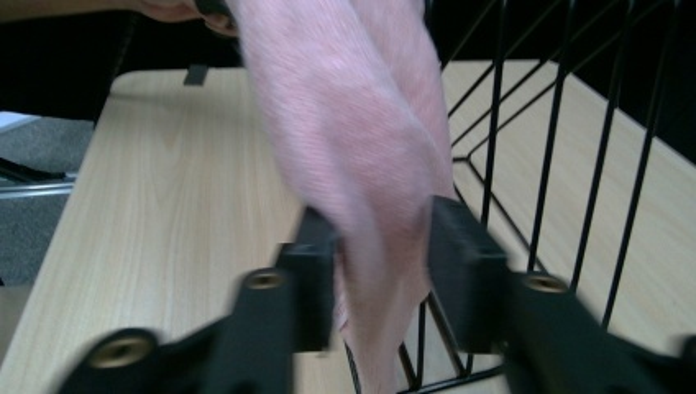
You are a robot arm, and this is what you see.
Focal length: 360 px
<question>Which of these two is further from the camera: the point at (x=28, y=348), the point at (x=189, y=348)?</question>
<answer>point at (x=28, y=348)</answer>
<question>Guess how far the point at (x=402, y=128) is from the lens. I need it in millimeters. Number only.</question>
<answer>94</answer>
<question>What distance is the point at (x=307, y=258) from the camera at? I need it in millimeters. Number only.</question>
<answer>73</answer>
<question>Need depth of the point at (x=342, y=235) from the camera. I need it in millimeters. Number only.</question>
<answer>90</answer>
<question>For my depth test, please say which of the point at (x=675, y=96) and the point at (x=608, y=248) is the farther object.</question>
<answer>point at (x=675, y=96)</answer>
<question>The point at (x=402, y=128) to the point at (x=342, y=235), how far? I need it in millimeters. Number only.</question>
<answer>32</answer>
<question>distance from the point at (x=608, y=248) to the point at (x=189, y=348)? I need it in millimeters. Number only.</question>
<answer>333</answer>
